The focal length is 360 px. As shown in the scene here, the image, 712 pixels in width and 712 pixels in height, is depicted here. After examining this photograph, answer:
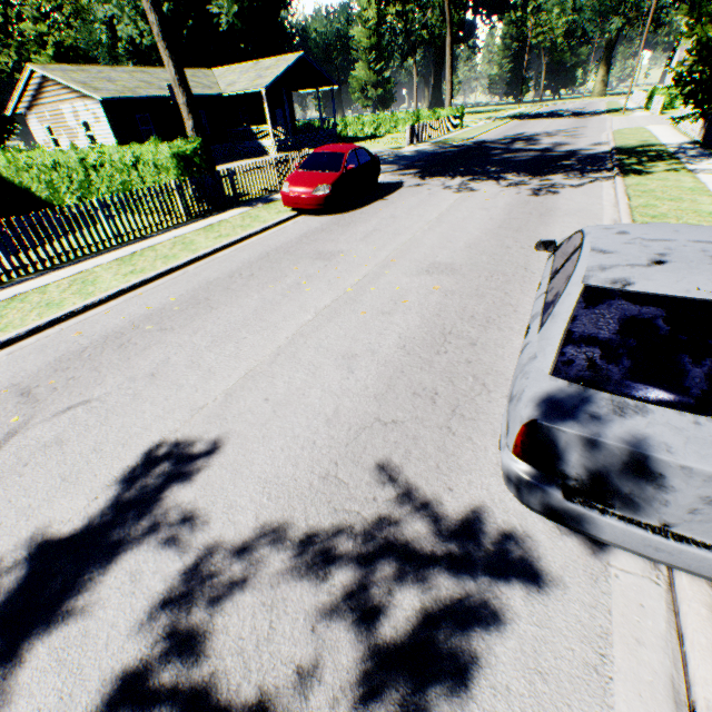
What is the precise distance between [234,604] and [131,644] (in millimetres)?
654

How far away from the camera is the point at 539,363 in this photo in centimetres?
254

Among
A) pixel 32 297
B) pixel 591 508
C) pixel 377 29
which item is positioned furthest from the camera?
pixel 377 29

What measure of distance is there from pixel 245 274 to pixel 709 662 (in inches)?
313

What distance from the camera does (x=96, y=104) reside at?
22.8 m

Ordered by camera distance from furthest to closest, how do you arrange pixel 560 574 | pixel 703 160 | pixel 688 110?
1. pixel 688 110
2. pixel 703 160
3. pixel 560 574

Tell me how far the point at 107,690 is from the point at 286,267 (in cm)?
687

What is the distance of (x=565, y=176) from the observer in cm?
1316

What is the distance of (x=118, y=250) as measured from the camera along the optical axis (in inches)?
379

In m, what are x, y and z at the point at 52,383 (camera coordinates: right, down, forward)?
(-4.15, 0.37, 4.87)

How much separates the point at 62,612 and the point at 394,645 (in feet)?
7.62

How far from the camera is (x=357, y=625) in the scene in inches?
90.7

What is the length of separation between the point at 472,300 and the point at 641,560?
159 inches

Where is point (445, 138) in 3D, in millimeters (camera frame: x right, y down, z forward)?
(7099, -17240, 28219)

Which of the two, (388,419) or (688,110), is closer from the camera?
(388,419)

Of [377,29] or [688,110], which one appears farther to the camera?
[377,29]

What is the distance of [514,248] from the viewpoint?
7566 mm

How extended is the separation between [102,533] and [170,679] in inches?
54.0

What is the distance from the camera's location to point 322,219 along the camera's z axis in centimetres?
1095

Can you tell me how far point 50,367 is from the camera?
17.1 ft

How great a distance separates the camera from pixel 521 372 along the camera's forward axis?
2.65 m

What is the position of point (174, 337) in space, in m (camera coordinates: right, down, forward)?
(-2.87, -0.29, 5.62)

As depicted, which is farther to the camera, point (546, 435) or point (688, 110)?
point (688, 110)
